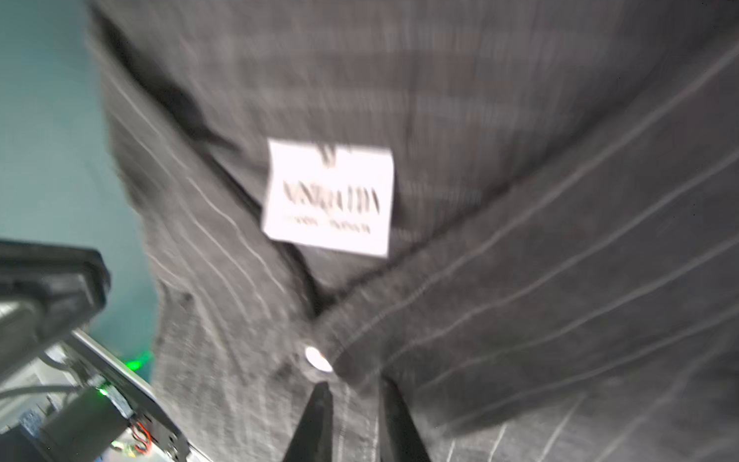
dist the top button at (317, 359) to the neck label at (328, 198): 5.0 centimeters
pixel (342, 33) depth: 5.9 centimeters
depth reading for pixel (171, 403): 16.2 centimeters
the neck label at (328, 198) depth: 7.3 centimeters
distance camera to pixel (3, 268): 7.5 centimeters
